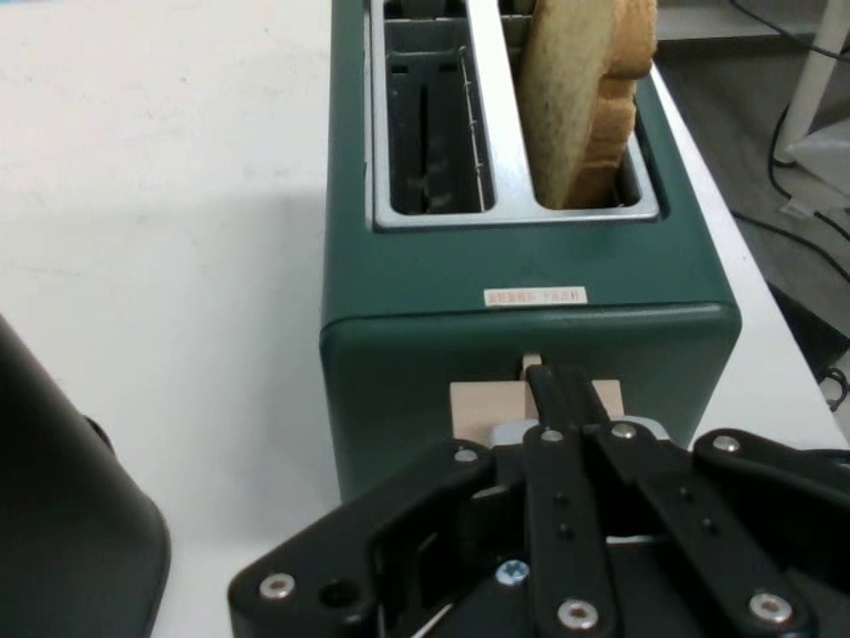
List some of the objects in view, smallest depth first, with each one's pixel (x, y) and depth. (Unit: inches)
black plastic object: [593, 525]; 4.5 in
green toaster: [445, 267]; 9.8 in
black plastic object: [85, 553]; 11.2 in
bread slice: [583, 60]; 11.3 in
black plastic object: [821, 344]; 41.1 in

